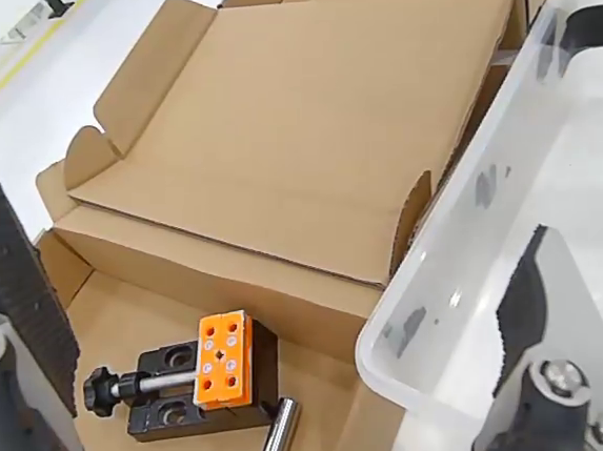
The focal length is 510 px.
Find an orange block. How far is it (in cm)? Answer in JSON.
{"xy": [226, 336], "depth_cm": 31.4}
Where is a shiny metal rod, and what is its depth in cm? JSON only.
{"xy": [287, 413], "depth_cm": 30.6}
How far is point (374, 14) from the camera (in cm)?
43.7
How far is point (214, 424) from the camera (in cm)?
32.0
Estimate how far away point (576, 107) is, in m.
0.365
